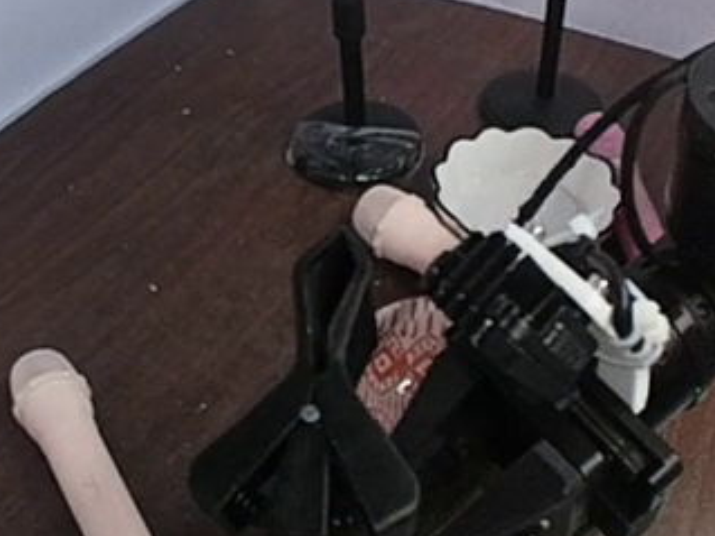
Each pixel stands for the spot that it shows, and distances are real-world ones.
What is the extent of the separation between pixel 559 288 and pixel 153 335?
371 mm

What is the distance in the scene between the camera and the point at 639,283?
0.26 metres

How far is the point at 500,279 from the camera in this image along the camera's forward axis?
17.9cm

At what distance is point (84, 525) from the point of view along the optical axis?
1.210 ft

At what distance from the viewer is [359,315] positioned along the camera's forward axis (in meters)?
0.18

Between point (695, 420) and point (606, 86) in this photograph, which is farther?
point (606, 86)

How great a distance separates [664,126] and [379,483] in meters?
0.59

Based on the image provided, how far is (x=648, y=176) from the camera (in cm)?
60.3

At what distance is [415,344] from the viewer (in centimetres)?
45.0

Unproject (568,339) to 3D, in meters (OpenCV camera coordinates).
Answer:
(0.053, 0.018, 0.184)

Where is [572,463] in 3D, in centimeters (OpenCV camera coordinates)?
(6.7, 5.9, 22.2)

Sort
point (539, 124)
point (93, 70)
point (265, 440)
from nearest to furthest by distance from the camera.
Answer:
1. point (265, 440)
2. point (539, 124)
3. point (93, 70)

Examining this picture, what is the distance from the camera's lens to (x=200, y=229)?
0.57m

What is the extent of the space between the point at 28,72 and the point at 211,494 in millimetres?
699

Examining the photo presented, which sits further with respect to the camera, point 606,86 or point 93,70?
point 93,70

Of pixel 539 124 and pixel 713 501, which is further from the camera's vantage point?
pixel 539 124

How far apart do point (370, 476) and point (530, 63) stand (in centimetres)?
63.8

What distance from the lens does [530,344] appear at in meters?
0.18

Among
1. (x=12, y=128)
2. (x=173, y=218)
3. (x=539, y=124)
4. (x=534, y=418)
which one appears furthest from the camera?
(x=12, y=128)

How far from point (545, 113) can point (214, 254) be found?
0.31 metres

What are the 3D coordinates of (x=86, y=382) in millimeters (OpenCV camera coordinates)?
(-164, 71, 437)

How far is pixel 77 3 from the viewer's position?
2.478 feet

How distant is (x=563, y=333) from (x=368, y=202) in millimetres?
349
